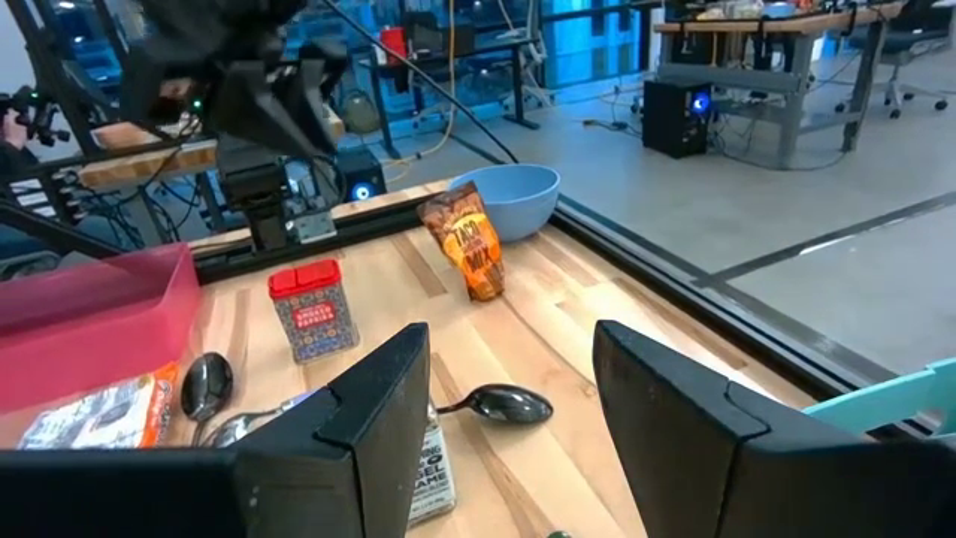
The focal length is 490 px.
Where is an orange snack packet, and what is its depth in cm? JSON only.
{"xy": [453, 214], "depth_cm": 51.0}
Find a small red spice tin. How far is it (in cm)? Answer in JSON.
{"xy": [306, 292], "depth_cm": 44.5}
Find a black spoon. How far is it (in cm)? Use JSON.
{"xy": [206, 383], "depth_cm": 42.5}
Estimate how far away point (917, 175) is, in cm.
269.5
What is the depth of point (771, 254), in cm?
218.4
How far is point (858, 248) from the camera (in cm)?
214.0
